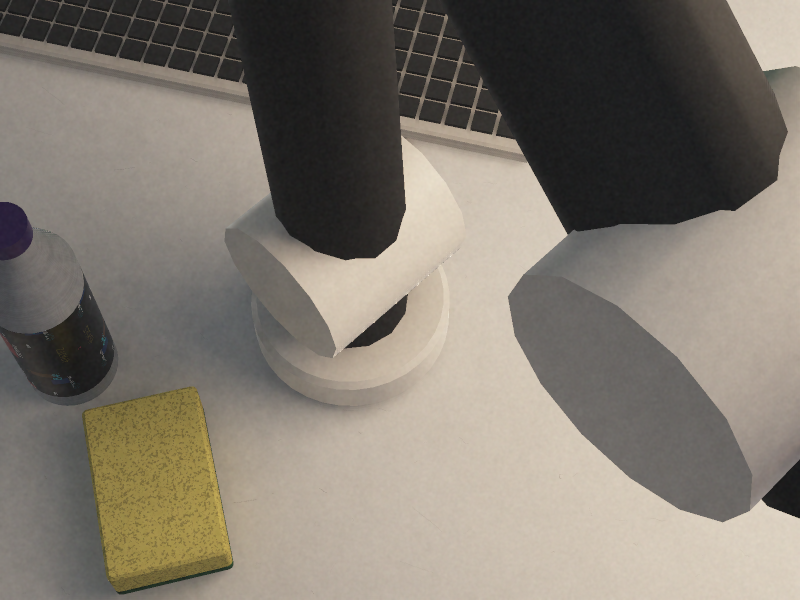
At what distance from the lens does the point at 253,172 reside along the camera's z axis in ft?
3.304

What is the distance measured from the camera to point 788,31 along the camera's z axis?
106.1cm

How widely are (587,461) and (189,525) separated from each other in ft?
0.846

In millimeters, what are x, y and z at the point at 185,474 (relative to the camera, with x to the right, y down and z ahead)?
(-133, 108, 868)

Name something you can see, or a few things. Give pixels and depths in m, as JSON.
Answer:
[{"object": "bottle", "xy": [51, 314], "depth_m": 0.816}]

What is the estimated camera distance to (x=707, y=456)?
1.364ft

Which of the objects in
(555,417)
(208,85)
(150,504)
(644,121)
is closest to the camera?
(644,121)

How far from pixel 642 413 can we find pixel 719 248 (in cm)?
6.0

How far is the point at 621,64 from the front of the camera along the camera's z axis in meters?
0.402

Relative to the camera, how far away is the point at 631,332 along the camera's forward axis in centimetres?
40.0

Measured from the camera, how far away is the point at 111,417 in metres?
0.885

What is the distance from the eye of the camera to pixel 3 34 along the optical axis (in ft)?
3.431

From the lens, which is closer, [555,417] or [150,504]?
[150,504]

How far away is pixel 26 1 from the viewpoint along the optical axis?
1.056m

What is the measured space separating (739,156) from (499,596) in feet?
1.682

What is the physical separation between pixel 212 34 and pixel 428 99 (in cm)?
17.0

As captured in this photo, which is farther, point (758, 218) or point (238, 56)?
point (238, 56)

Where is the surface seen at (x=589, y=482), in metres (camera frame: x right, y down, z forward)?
(0.122, 0.118, 0.901)
